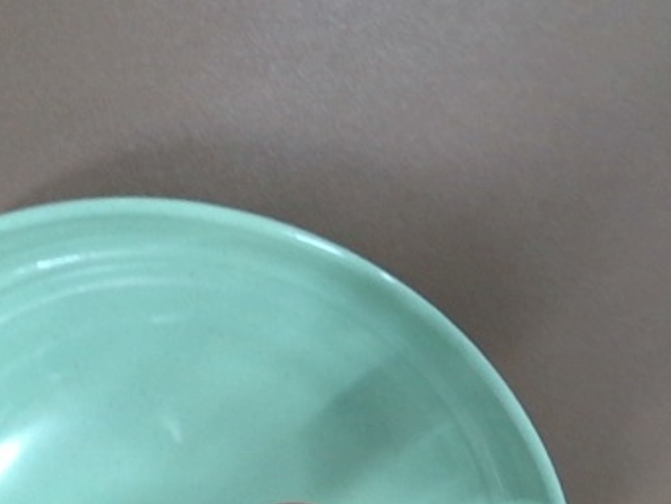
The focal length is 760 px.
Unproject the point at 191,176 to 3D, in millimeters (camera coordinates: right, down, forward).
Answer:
(-34, -18, 182)

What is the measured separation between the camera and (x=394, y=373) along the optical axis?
0.589 ft

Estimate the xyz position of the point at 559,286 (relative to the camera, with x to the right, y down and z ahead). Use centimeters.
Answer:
(5.4, 0.9, 18.5)

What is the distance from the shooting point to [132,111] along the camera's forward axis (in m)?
0.180

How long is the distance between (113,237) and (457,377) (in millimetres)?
81

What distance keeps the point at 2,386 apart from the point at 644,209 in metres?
0.161

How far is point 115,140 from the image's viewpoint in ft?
0.594

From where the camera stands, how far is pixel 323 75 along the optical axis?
0.588ft

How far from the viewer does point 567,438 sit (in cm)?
18.9

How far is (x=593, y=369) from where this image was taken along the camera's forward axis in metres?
0.187

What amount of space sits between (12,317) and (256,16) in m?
0.090

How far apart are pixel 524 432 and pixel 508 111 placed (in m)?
0.074

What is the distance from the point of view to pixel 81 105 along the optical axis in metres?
0.180

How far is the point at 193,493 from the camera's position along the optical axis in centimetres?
18.8

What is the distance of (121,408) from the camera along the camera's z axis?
0.185 metres

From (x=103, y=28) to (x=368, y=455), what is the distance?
11.9 centimetres

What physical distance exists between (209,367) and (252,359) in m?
0.011

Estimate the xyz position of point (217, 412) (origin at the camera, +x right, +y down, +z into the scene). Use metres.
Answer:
(-0.029, 0.040, 0.185)
